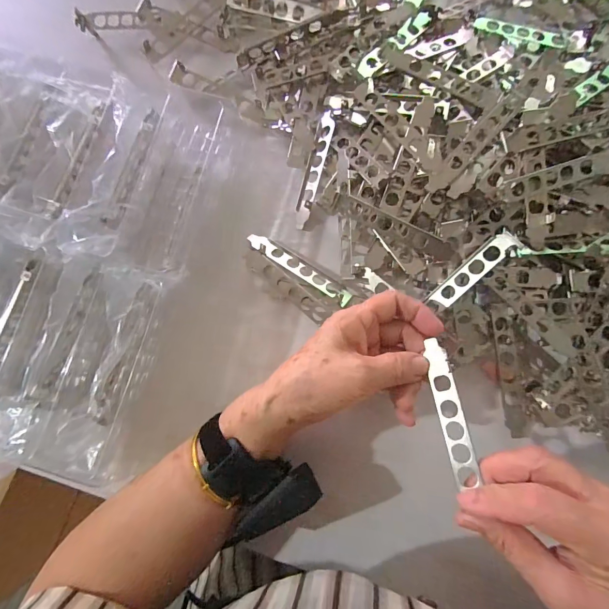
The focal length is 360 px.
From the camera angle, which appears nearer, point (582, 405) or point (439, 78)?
point (582, 405)

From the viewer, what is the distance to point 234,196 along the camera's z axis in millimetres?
372

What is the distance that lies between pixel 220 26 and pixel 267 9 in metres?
0.057

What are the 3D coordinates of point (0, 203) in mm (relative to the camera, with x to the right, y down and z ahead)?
(-251, -84, 296)

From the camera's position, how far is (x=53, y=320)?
293 millimetres

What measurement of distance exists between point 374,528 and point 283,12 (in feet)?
1.717

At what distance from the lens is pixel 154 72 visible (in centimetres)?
40.6

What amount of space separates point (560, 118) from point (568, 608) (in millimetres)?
359

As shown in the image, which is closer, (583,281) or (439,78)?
(583,281)

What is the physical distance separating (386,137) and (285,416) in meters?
0.277

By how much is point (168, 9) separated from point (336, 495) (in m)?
0.544

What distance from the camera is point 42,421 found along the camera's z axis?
0.278 metres

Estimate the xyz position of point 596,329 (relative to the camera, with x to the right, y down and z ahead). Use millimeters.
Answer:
(254, 22, 311)

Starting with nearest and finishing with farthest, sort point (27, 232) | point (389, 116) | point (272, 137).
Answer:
point (27, 232)
point (389, 116)
point (272, 137)

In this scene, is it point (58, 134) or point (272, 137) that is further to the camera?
point (272, 137)

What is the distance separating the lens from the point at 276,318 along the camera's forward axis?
355 millimetres

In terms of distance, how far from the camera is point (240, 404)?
0.912ft

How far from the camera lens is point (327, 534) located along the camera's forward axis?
0.324m

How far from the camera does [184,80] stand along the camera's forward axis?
38.3 centimetres

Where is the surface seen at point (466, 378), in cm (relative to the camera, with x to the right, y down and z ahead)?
(15.6, 7.1, 34.4)

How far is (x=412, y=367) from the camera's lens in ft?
0.896

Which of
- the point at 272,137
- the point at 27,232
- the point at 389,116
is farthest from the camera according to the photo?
the point at 272,137

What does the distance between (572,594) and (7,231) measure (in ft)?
1.537
